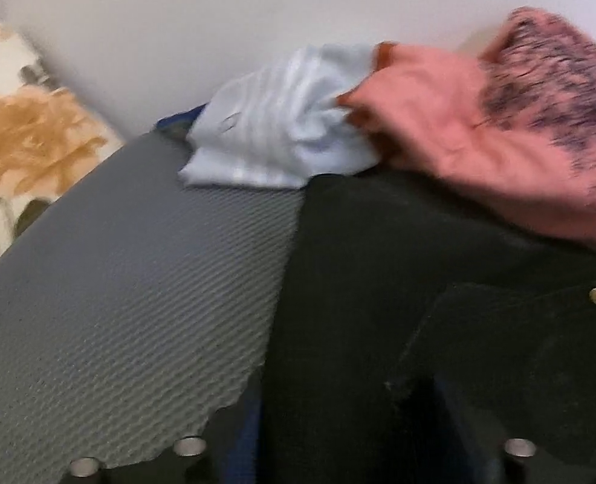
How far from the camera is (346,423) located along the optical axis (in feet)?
0.336

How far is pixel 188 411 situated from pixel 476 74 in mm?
297

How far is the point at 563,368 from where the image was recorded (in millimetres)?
115

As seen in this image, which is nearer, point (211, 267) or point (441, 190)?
point (211, 267)

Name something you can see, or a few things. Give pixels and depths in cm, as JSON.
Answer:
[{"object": "grey mat", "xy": [97, 327], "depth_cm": 17.4}, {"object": "pink shirt", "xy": [532, 151], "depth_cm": 20.7}]

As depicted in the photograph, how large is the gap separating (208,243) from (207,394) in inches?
4.06

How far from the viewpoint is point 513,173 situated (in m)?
0.208

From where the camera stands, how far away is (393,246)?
0.147 m

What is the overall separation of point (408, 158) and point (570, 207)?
0.405 ft

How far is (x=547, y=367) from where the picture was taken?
0.117m

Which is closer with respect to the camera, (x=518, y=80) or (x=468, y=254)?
(x=468, y=254)

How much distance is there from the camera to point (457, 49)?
0.315 m

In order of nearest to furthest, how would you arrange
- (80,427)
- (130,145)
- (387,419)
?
(387,419)
(80,427)
(130,145)

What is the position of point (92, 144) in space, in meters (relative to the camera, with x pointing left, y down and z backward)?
(0.221, -0.106, -0.342)

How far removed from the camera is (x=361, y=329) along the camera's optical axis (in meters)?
0.124

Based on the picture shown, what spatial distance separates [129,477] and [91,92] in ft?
1.729

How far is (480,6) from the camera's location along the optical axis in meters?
0.280

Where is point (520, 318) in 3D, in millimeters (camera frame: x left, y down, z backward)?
(-93, 31, -133)
